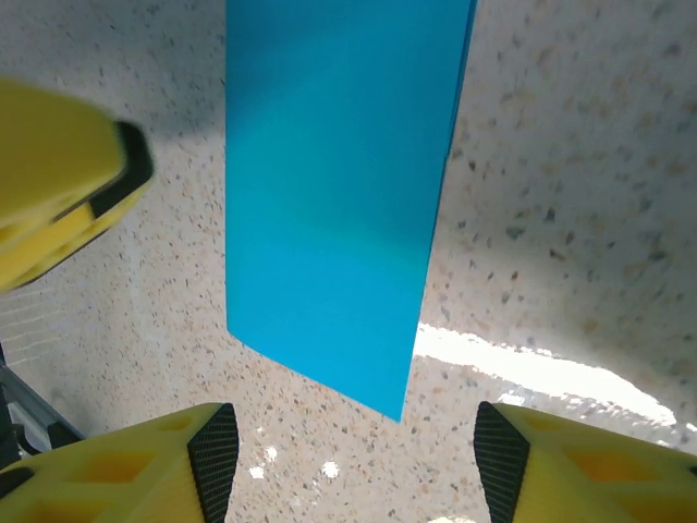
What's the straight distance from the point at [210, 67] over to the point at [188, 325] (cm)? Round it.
13 cm

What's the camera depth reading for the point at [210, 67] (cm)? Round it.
17 cm

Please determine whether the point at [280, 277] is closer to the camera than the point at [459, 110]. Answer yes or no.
no

